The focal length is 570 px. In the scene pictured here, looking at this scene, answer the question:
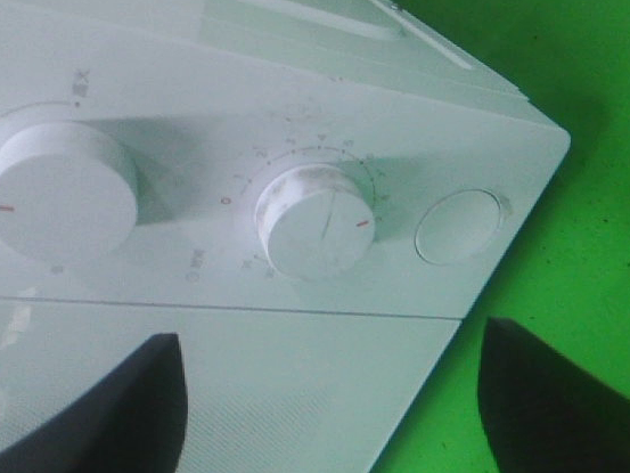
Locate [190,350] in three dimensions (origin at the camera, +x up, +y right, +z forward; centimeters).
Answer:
(-4.3, -4.7, 21.7)

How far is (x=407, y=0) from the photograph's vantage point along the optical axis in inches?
14.01

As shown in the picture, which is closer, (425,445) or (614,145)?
(614,145)

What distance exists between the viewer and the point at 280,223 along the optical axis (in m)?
0.17

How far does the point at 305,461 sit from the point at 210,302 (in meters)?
0.12

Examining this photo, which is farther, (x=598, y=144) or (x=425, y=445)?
(x=425, y=445)

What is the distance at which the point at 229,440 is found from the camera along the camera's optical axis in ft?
0.84

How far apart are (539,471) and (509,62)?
0.692 ft

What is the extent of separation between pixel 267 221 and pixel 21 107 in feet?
0.23

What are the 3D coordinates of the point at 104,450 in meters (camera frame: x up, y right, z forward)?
(-0.036, -0.035, 0.098)

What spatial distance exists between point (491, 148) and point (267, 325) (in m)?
0.10

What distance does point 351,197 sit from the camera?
0.562 feet

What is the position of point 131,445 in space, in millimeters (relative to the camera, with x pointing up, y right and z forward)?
(-37, -33, 103)

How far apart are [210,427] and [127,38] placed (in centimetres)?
17.0

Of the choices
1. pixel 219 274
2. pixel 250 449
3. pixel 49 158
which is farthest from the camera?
pixel 250 449

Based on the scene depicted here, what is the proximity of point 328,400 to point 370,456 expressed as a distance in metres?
0.06

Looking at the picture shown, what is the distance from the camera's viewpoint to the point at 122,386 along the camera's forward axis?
0.336 feet

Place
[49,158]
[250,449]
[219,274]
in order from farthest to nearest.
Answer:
[250,449], [219,274], [49,158]

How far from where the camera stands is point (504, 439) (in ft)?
0.36

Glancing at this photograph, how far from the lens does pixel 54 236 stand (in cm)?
15.4

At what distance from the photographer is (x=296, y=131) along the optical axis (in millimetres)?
170

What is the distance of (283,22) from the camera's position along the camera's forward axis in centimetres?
19.0

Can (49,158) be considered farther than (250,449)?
No
